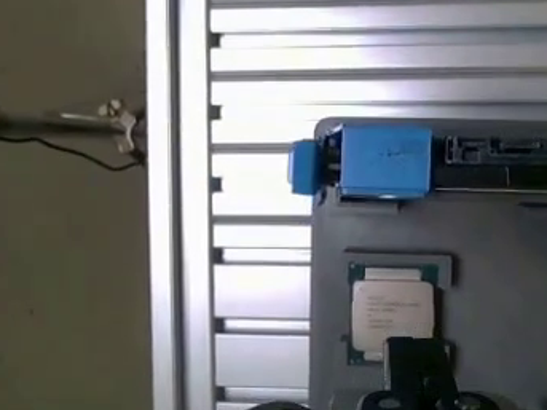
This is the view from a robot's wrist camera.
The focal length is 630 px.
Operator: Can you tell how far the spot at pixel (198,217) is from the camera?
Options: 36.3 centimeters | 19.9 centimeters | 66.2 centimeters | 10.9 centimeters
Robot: 36.3 centimeters
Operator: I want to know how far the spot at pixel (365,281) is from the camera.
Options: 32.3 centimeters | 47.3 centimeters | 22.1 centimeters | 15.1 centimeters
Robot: 32.3 centimeters
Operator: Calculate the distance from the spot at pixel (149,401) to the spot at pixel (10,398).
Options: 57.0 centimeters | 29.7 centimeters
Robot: 29.7 centimeters
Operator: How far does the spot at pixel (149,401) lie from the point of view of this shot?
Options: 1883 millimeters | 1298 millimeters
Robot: 1298 millimeters
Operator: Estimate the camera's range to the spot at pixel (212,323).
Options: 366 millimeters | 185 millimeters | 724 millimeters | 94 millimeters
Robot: 366 millimeters
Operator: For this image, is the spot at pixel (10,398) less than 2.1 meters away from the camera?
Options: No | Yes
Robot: Yes
